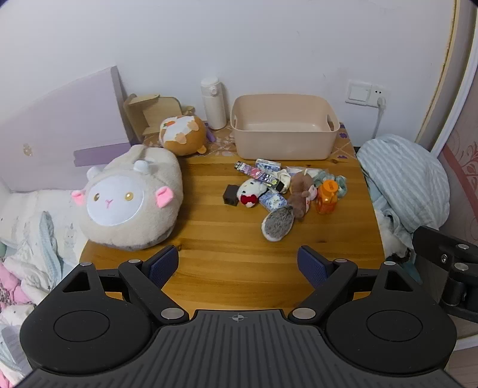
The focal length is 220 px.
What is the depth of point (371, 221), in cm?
49.2
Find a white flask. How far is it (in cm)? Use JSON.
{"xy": [214, 103], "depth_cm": 67.0}
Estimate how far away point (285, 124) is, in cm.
72.1
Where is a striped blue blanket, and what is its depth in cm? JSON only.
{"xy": [403, 182], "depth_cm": 53.4}
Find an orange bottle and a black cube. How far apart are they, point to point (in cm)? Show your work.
Orange bottle: pixel (327, 195), depth ≈ 47.2 cm
Black cube: pixel (231, 195), depth ≈ 55.3 cm
Difference in the image plane ≈ 21.7 cm
Depth difference = 55.3 − 47.2 = 8.1 cm
Total distance = √(difference in the image plane² + depth difference²) = √(21.7² + 8.1²) = 23.2 cm
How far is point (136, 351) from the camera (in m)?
0.04
